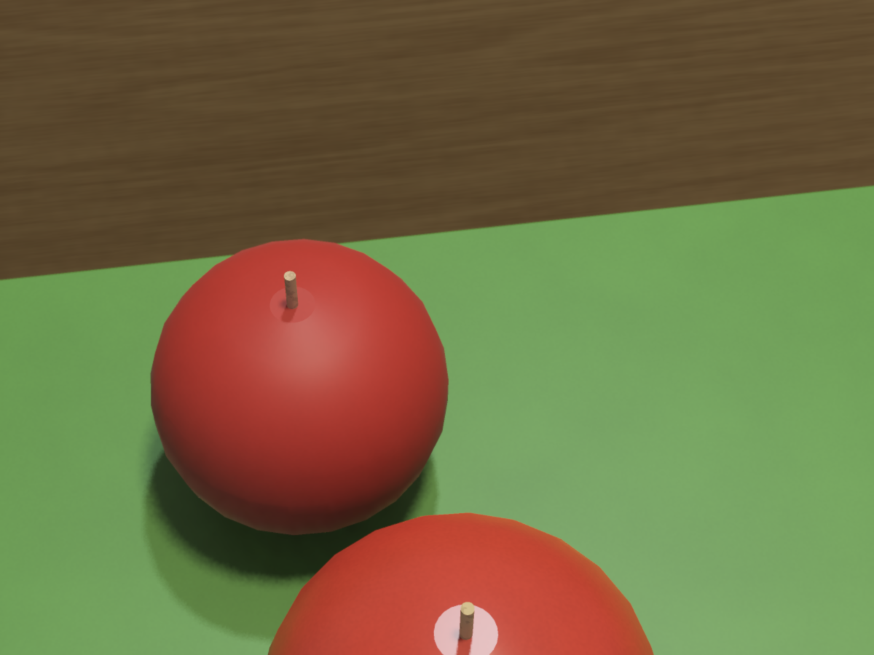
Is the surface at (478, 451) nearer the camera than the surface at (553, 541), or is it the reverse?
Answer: the surface at (553, 541)
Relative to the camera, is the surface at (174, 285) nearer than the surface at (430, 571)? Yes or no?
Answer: no
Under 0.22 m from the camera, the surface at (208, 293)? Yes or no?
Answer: no
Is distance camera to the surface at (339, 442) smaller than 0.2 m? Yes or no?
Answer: no
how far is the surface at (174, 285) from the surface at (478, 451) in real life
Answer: approximately 0.097 m
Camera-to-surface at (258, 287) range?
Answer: approximately 0.354 m
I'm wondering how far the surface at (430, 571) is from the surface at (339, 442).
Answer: approximately 0.052 m
